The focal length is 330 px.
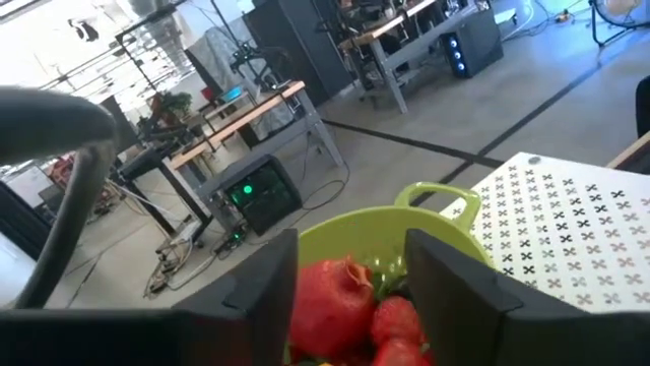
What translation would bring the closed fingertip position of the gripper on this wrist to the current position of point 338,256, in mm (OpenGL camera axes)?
(-3, -23, -88)

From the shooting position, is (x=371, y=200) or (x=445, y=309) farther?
(x=371, y=200)

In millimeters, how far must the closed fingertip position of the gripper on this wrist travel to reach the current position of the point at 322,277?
51

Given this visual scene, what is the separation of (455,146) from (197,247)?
2711 mm

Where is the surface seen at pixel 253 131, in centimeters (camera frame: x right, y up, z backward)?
(-102.0, 75.6, -455.0)

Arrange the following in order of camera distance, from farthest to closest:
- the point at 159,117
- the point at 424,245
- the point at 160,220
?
the point at 160,220 → the point at 159,117 → the point at 424,245

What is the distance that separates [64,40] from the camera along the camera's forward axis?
4049 millimetres

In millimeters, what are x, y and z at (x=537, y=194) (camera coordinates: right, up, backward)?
(155, -6, -241)

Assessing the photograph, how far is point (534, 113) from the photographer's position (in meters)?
2.329

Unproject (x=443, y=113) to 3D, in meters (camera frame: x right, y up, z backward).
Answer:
(1.092, 0.687, -3.088)

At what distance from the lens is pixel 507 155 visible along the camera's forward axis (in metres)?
2.091

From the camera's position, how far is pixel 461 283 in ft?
0.233

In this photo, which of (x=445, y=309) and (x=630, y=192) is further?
(x=630, y=192)

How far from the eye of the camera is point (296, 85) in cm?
288.3

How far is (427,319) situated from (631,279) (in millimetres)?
146

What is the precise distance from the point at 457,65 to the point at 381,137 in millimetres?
1176

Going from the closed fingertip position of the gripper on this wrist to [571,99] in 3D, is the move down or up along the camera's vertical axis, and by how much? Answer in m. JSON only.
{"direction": "up", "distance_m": 0.620}

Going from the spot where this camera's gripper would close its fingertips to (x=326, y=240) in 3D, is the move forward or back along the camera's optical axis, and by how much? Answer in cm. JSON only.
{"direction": "forward", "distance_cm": 9.1}

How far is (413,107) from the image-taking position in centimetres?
361.1

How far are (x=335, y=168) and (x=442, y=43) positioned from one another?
5.856 ft

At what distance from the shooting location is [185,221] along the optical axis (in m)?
3.734

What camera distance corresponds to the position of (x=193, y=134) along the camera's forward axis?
10.323 feet

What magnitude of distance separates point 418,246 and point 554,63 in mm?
3496

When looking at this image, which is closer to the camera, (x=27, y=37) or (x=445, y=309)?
(x=445, y=309)

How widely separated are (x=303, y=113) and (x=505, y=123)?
1986 millimetres

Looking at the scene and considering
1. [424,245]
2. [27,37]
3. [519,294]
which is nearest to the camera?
[519,294]

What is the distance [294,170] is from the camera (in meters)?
3.739
